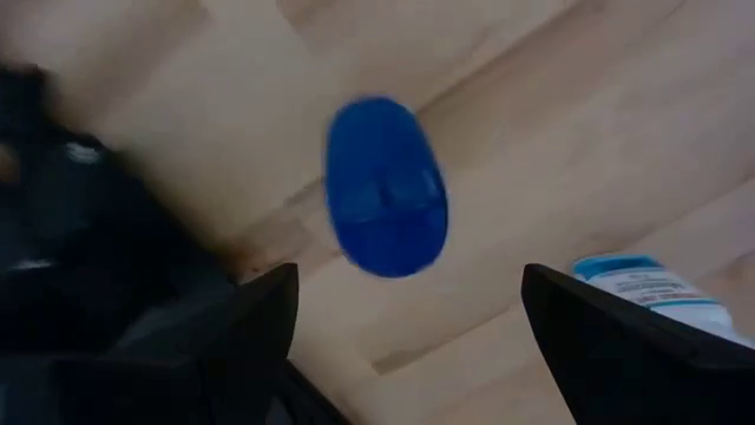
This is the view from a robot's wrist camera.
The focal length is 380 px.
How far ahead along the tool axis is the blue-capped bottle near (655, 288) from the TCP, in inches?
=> 2.6 in
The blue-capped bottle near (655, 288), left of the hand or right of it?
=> right
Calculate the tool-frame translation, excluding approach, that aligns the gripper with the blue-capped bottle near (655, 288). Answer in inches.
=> 4.9 in right, 1.6 in down
